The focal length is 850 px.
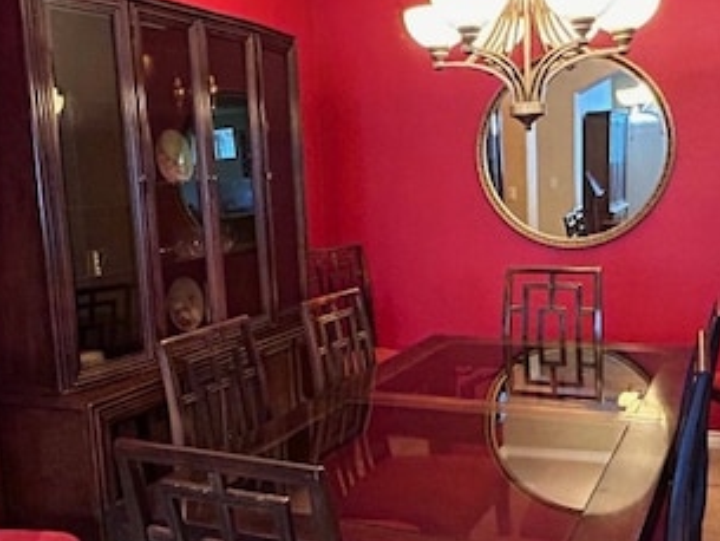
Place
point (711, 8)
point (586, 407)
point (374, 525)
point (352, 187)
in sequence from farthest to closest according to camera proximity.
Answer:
point (352, 187) > point (711, 8) > point (586, 407) > point (374, 525)

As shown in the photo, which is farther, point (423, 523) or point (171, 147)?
point (171, 147)

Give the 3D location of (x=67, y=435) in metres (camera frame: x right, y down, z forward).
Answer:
(-0.88, 0.50, 2.57)

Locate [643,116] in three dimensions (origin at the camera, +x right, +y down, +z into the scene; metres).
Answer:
(1.33, -0.72, 3.95)

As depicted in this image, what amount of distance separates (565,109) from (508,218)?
1.95 feet

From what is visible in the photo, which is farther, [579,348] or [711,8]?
[711,8]

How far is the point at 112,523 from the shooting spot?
1.67 meters

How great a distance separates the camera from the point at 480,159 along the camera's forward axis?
428 cm

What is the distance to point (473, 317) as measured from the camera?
443 cm

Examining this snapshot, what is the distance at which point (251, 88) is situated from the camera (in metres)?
3.38

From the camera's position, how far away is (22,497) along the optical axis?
2701mm

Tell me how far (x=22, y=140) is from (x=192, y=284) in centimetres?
81

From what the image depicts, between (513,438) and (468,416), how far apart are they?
212 mm

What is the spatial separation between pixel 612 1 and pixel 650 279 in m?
2.10

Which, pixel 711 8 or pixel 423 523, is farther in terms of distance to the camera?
pixel 711 8

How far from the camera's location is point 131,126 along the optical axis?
277 centimetres

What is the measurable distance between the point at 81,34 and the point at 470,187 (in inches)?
88.4

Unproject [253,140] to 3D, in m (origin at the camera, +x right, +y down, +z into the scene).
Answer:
(-0.43, -0.52, 3.43)

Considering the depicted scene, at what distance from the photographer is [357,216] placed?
4.63 m

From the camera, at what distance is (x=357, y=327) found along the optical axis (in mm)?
2970

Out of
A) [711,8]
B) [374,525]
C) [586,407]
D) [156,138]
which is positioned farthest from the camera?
[711,8]

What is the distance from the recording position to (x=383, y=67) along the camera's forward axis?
4.47m

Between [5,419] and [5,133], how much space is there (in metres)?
0.89
